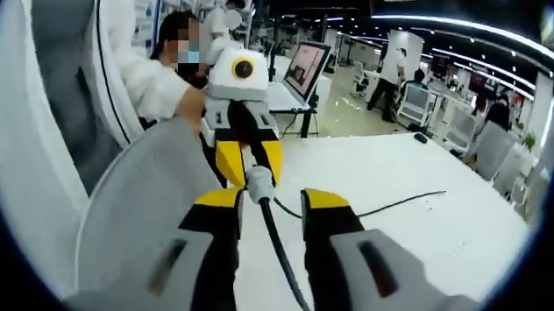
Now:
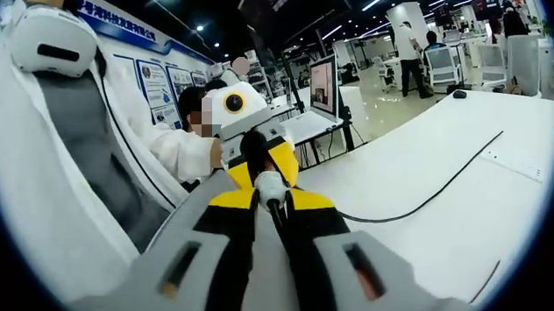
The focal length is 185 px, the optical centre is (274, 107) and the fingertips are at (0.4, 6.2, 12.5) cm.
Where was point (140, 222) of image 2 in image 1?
[92, 155]
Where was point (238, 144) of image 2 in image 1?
[226, 112]
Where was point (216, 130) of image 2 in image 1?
[208, 85]
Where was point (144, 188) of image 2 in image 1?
[103, 114]
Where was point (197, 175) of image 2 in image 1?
[157, 115]
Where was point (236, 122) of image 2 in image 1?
[232, 87]
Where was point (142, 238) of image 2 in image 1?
[91, 174]
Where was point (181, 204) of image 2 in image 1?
[137, 141]
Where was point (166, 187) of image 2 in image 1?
[125, 118]
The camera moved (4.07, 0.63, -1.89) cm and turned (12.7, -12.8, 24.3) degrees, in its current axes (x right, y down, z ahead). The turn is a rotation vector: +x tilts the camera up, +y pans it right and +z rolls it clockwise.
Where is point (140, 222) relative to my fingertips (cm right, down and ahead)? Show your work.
In image 1: (92, 155)
Lens distortion: too large to triangulate
Depth by eye ≈ 17.0 cm
Right of the camera ≈ -18.9 cm
Down from the camera ≈ 16.3 cm
Offset = (right, down, depth) - fingertips = (-18.9, 16.3, 17.0) - (0.4, 6.2, 12.5) = (-19.3, 10.1, 4.5) cm
If I closed now, would that point be between the fingertips? no
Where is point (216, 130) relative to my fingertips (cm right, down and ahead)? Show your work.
In image 1: (208, 85)
Lens distortion: too large to triangulate
Depth by eye ≈ 24.0 cm
Right of the camera ≈ -7.7 cm
Down from the camera ≈ 3.2 cm
Offset = (right, down, depth) - fingertips = (-7.7, 3.2, 24.0) - (0.4, 6.2, 12.5) = (-8.1, -3.0, 11.5) cm
If I closed now, would that point be between the fingertips? no
